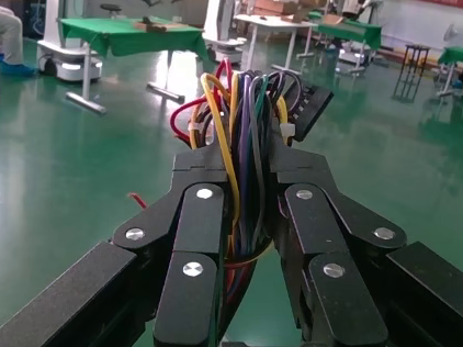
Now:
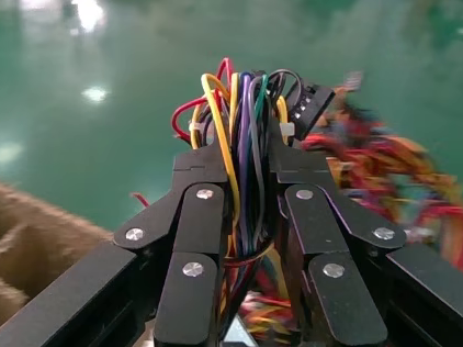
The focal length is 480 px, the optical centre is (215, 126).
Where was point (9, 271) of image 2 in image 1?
out of view
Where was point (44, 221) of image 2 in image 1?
out of view
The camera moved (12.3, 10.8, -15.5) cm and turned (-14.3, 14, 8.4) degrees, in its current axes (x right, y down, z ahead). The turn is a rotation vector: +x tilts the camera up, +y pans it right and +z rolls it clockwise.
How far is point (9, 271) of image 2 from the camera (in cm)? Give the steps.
Match in image 1: out of view, so can't triangulate
Depth by eye ≈ 53.8 cm
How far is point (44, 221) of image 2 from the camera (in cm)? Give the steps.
Match in image 1: out of view, so can't triangulate
Depth by eye ≈ 54.6 cm
